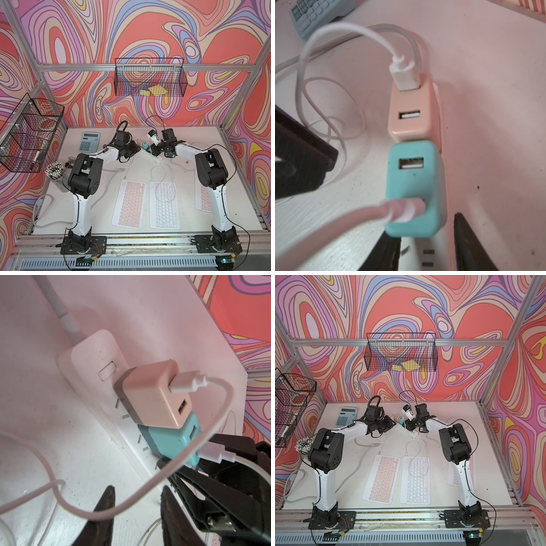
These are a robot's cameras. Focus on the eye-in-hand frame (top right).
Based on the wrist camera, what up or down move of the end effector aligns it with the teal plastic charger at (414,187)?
0.032 metres up.
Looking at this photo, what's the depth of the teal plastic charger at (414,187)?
About 0.076 metres.
